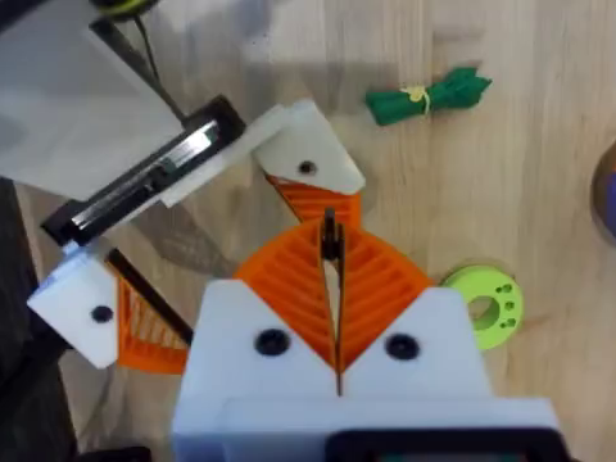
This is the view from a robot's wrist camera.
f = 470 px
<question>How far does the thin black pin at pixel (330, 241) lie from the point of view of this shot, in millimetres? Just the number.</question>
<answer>183</answer>
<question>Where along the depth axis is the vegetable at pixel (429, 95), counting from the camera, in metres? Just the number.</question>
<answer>0.385</answer>
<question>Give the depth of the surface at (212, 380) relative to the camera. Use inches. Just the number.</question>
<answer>5.2</answer>
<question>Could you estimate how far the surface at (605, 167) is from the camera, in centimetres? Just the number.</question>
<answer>42.7</answer>
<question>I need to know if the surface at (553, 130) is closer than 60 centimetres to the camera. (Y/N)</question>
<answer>Y.</answer>
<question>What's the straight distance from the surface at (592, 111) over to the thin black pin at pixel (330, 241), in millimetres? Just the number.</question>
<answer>367</answer>
